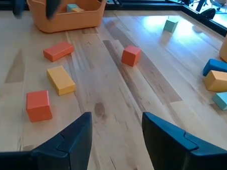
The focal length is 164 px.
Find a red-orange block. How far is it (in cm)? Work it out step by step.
Position in the image: (59, 51)
Endpoints: (45, 56), (73, 45)
Span in pixels = sqrt((73 - 45)^2 + (56 - 45)^2) = 30 px
Actual span ≈ 6.6 cm
Depth = focal length * actual span / span in pixels = 164 * 6.6 / 30 = 36.1 cm
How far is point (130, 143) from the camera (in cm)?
22.1
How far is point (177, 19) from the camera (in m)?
0.599
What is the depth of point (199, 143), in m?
0.064
